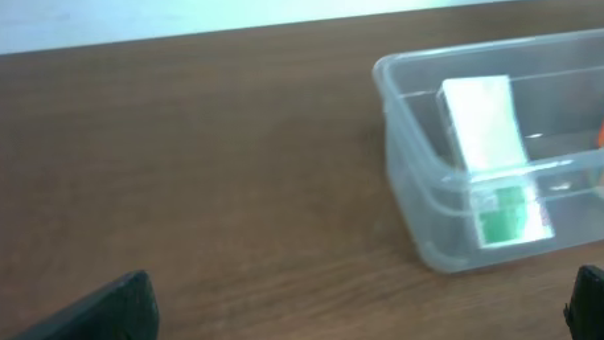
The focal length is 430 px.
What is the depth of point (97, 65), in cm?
50.3
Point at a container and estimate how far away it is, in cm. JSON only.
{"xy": [561, 66], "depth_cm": 35.1}
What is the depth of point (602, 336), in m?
0.084
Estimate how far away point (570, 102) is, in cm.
37.8
